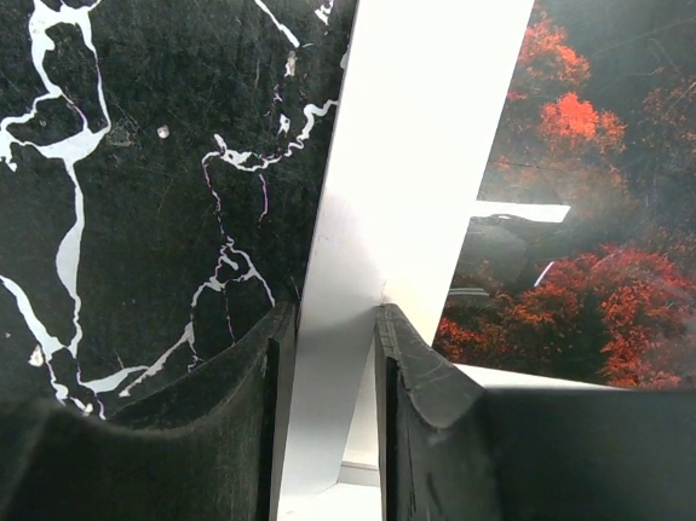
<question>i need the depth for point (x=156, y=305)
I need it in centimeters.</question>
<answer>15.8 centimeters</answer>
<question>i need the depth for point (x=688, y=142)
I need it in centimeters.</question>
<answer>13.6 centimeters</answer>
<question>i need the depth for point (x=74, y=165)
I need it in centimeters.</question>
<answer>14.1 centimeters</answer>
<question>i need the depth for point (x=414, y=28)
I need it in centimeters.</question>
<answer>12.1 centimeters</answer>
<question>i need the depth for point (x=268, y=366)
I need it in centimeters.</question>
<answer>10.2 centimeters</answer>
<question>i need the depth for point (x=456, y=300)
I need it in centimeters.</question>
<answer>15.3 centimeters</answer>
